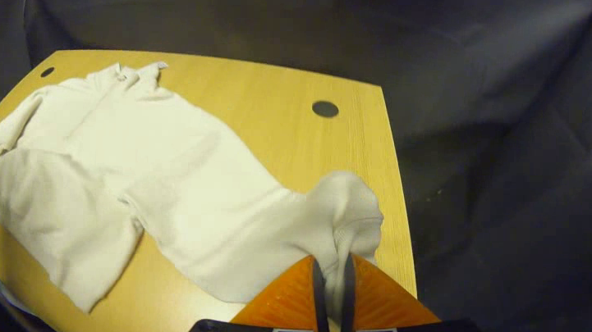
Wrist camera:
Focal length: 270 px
the tabletop at (300, 93) distance from lens	0.531 metres
